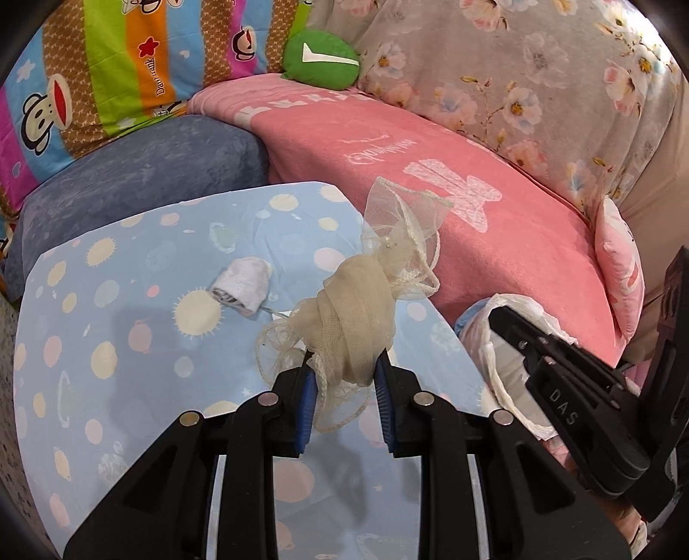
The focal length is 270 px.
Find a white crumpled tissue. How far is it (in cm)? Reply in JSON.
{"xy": [243, 291], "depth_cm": 27.7}
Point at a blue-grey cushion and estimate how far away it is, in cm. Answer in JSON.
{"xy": [142, 177], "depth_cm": 43.6}
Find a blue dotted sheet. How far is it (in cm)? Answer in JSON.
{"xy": [129, 345], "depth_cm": 22.9}
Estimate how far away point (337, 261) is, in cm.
38.1
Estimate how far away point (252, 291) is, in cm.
28.1
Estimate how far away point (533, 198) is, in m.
0.670
